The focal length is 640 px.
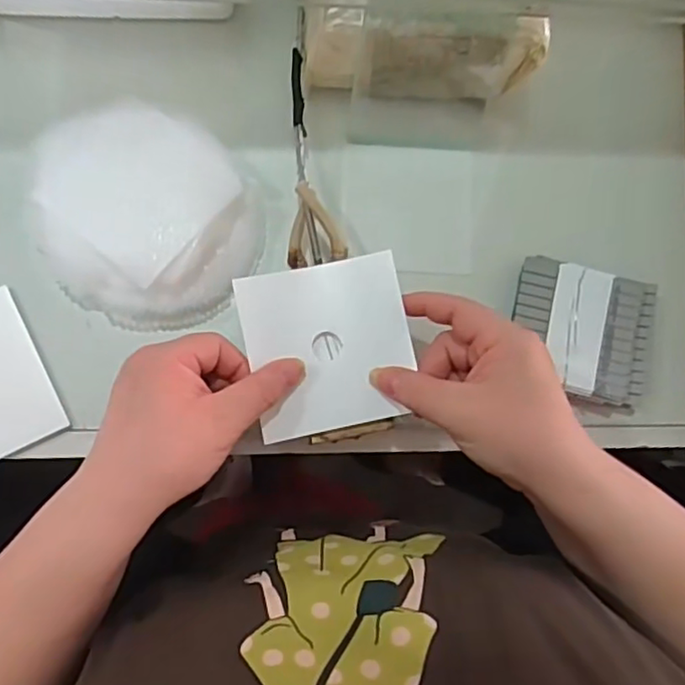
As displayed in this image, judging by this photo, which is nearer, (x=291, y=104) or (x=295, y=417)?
(x=295, y=417)

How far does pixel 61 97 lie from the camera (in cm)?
42.8

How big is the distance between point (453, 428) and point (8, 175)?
32.1 cm

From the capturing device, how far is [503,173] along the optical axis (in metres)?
0.457

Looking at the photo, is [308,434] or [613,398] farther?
[613,398]

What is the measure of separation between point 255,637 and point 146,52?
0.381 meters

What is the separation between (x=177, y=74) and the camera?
0.440m

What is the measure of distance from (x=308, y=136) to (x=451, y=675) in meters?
0.338

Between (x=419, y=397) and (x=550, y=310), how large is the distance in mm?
139

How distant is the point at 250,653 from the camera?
26.6 cm

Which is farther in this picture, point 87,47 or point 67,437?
point 87,47

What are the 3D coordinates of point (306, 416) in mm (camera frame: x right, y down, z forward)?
(-21, 43, 369)

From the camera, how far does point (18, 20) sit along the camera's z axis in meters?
0.434

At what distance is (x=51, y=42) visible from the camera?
1.422 feet

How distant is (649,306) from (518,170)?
0.424ft

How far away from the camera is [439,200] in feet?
1.486

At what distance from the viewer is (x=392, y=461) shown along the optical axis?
79.3cm

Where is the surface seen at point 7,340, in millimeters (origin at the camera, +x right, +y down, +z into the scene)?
(-209, -1, 393)

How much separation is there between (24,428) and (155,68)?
25.6 cm

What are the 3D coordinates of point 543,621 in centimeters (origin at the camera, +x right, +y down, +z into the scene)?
(8.6, 12.0, 27.6)

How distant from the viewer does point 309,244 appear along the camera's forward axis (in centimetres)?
40.3
